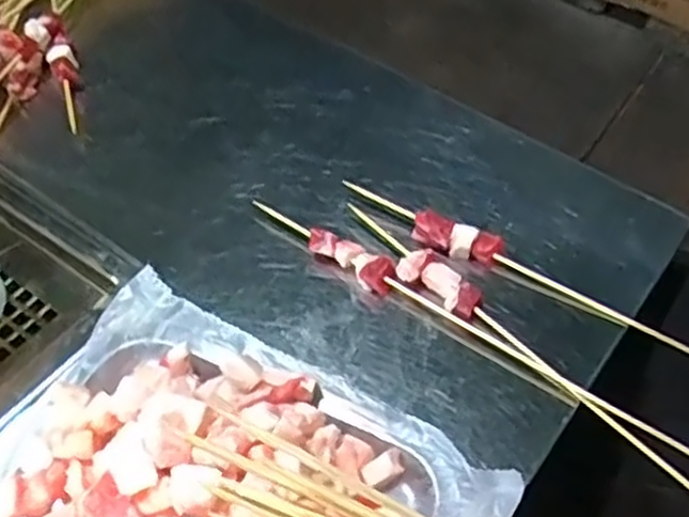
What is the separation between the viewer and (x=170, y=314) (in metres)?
0.401

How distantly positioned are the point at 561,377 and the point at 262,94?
292 mm

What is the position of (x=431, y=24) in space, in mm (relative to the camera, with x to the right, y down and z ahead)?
(156, -419, 1358)

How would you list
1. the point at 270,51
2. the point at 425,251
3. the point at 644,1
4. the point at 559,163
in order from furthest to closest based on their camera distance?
the point at 644,1, the point at 270,51, the point at 559,163, the point at 425,251

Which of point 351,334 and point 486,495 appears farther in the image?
point 351,334

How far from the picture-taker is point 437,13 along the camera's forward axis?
53.18 inches

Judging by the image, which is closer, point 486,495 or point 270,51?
point 486,495

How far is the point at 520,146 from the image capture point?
492mm

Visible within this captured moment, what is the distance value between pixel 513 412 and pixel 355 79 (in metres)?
0.272

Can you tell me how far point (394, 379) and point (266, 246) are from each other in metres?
0.117

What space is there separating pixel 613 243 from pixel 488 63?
0.937 metres

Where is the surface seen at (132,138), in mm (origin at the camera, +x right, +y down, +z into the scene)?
(-139, -79, 515)

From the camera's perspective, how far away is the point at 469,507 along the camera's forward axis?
338 millimetres

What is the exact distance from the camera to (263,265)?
17.61 inches

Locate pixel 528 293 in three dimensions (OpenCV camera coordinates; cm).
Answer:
(10.7, 2.0, 43.0)

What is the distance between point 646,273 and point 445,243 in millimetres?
122

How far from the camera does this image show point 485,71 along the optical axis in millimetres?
1334

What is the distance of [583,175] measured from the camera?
0.475 m

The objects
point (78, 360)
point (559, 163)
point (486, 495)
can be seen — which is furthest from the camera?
point (559, 163)

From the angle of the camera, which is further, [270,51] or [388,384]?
[270,51]

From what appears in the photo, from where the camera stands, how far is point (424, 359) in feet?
1.324

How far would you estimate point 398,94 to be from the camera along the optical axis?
53.0 centimetres

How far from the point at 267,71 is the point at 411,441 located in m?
0.312
